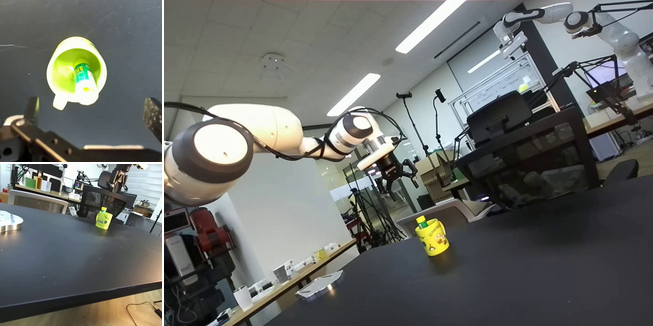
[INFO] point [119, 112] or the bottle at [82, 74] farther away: point [119, 112]
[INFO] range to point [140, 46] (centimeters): 37
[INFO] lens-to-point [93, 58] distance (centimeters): 34
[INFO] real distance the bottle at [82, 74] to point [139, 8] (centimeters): 16
